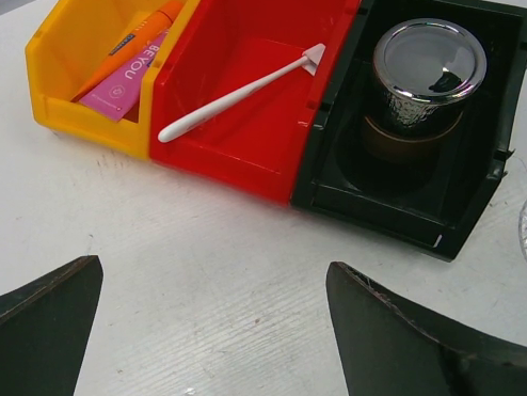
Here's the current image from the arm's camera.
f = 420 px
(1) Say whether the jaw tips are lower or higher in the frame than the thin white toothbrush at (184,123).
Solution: Lower
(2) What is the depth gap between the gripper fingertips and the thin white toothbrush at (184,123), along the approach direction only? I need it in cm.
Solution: 18.1 centimetres
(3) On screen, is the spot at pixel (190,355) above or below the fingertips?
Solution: Below
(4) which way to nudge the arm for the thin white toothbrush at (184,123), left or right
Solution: Left
